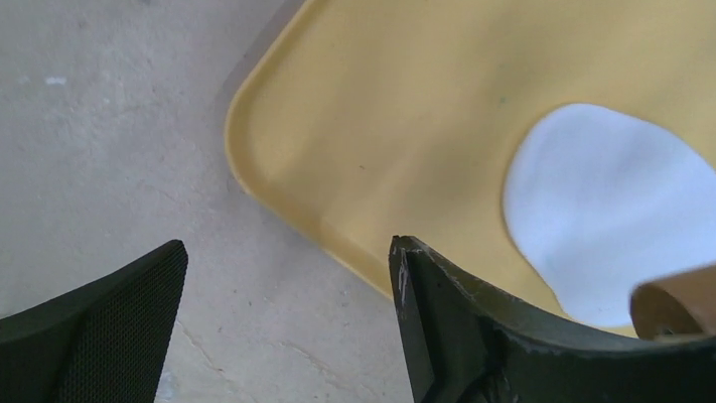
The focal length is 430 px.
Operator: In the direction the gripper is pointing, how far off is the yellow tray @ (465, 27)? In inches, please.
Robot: 3
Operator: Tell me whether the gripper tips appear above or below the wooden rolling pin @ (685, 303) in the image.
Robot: above
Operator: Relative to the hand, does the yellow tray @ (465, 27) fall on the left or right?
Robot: right
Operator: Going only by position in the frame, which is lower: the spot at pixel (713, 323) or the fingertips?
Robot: the spot at pixel (713, 323)
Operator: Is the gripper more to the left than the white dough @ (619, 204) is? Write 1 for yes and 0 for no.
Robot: 1
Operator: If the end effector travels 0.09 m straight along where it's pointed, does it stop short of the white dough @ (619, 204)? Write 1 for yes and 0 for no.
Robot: 0
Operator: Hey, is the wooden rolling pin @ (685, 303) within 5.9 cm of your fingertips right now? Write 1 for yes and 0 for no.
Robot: 0
